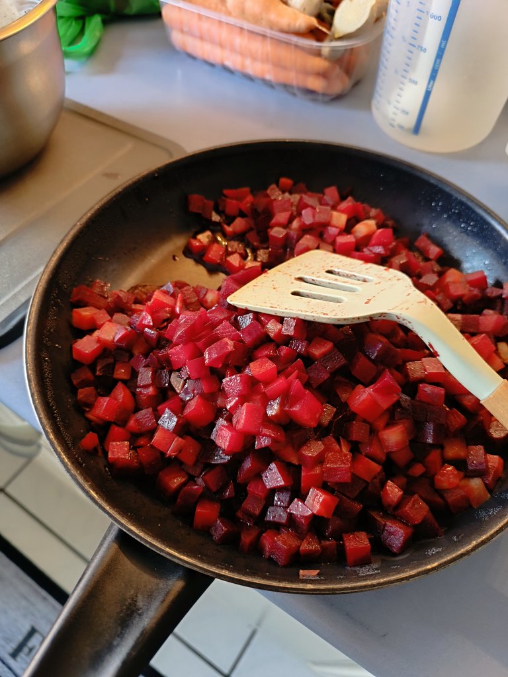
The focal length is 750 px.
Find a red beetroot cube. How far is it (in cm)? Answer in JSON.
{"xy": [300, 516], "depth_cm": 36.2}
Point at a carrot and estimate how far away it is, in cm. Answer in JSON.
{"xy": [260, 67], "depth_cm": 57.2}
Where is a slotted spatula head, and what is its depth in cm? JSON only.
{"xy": [327, 289], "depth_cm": 40.5}
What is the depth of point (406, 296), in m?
0.384
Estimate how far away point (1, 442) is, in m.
0.577
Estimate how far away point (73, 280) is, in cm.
43.5
